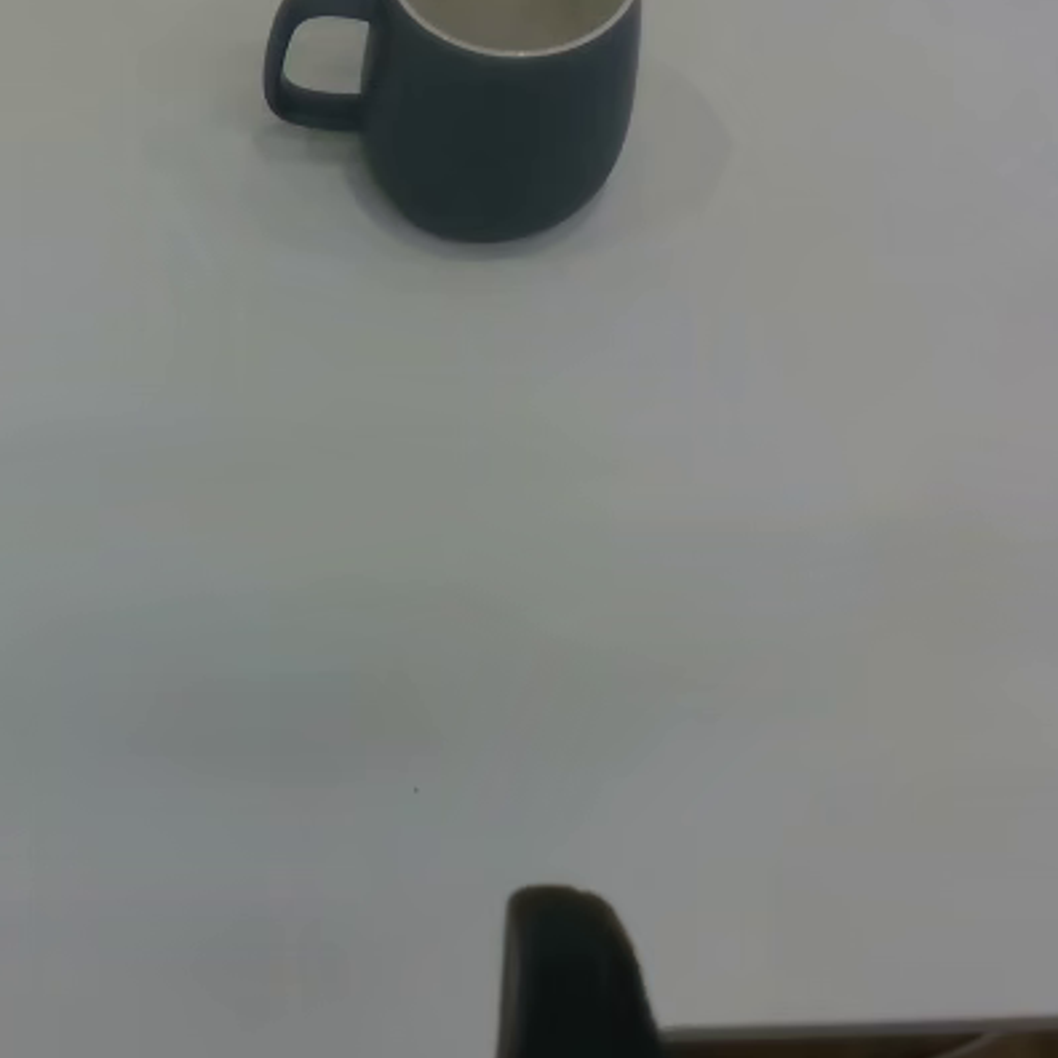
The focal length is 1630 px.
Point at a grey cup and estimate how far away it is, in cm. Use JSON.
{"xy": [495, 105], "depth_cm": 50.7}
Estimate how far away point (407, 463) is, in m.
0.538
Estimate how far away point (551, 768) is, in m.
0.490
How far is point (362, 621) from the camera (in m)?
0.513
